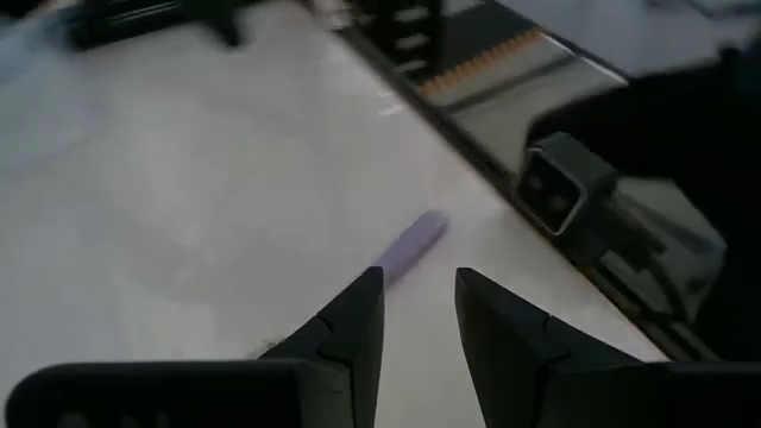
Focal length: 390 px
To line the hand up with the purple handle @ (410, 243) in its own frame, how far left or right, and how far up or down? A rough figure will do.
right: 1 centimetre, down: 4 centimetres
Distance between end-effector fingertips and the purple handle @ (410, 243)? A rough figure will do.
13 centimetres
